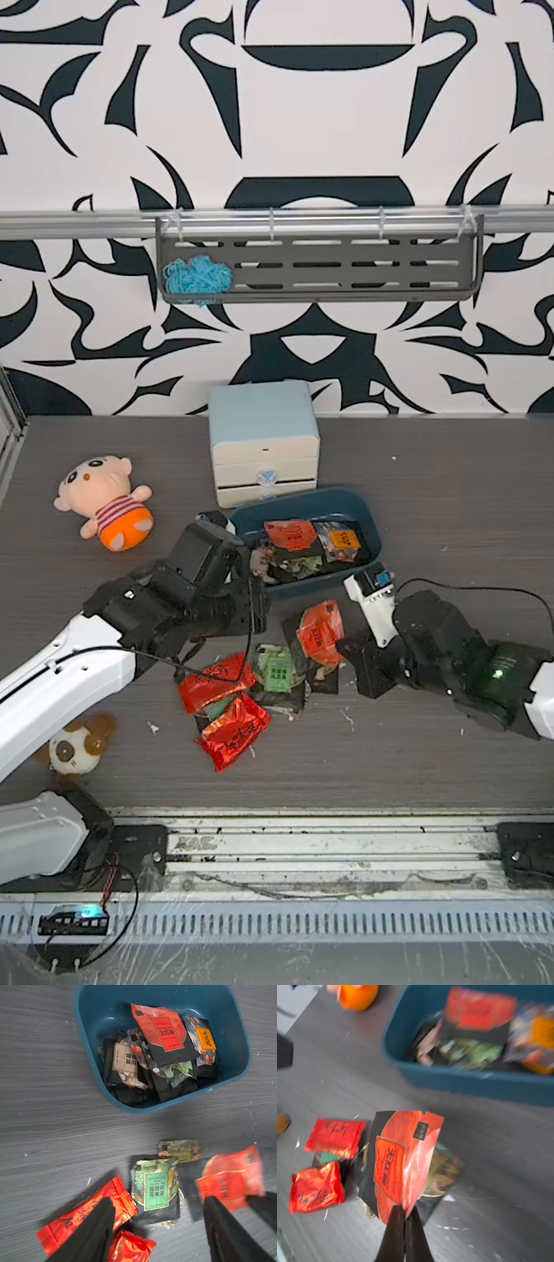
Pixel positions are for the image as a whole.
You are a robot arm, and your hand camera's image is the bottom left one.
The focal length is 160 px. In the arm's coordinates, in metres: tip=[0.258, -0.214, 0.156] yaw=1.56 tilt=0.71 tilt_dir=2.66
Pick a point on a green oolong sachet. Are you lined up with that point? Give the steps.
Green oolong sachet: at (156, 1188)
Where the gripper would land if lowered vertically: (120, 1170)
Offset right in the image ≈ 0.052 m
Offset up in the image ≈ -0.025 m
Image right, in the arm's axes = (cos(yaw), sin(yaw)) = (cos(1.56), sin(1.56)) = (0.011, 1.000)
Image up, in the arm's axes = (-sin(yaw), cos(yaw)) = (-1.000, 0.011)
Move = offset right · image right + offset up · image up = 0.052 · (0.011, 1.000) + (-0.025) · (-1.000, 0.011) = (0.026, 0.052) m
Target = tip + move = (0.258, -0.214) + (0.026, 0.052) = (0.284, -0.162) m
Length of the move = √(0.026² + 0.052²) = 0.058 m
Lined up (within 0.02 m)? 0.058 ≥ 0.02, so no
